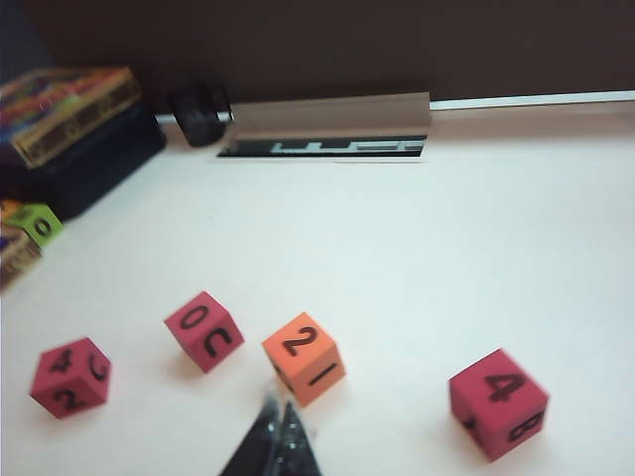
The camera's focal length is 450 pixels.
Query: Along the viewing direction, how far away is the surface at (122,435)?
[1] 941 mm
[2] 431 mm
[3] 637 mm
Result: 2
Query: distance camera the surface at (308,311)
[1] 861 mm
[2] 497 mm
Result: 2
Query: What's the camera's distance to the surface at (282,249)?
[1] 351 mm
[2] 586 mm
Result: 2
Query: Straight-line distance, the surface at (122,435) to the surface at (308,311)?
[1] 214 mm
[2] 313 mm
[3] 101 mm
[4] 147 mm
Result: 1
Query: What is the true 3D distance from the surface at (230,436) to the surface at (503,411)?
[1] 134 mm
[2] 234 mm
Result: 2
